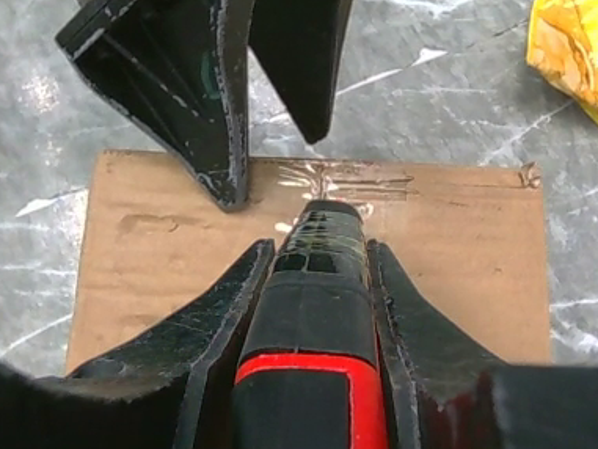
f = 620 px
> dist the surface at (68, 200) to the surface at (328, 283), in centimetres?
37.5
> How far into the scene is the surface at (148, 229), counting from the camera, in centimetres?
24.6
> Answer this for the image: the surface at (594, 250) closer to the camera than the surface at (314, 10)?
No.
> How far does the camera sit from the surface at (358, 234), in centimetres?
14.7
> Give the depth of the surface at (68, 200) relative to the camera. Measure in centimetres.
44.1
> Looking at this photo, is the surface at (256, 399) or the surface at (328, 283) farther from where the picture was taken?
surface at (328, 283)
